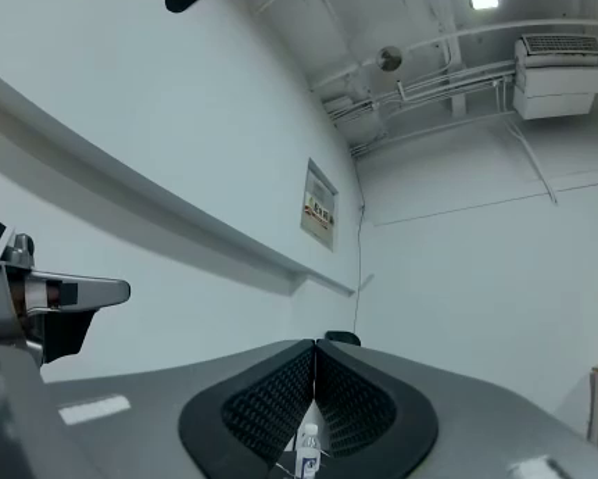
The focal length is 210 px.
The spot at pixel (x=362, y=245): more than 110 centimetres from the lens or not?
Yes.
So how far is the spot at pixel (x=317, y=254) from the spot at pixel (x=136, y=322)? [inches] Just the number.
36.6
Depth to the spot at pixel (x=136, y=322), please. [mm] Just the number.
565
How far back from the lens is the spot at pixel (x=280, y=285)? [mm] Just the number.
1170
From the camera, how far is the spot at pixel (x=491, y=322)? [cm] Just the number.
101.0
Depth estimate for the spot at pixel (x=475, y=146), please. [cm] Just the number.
148.3
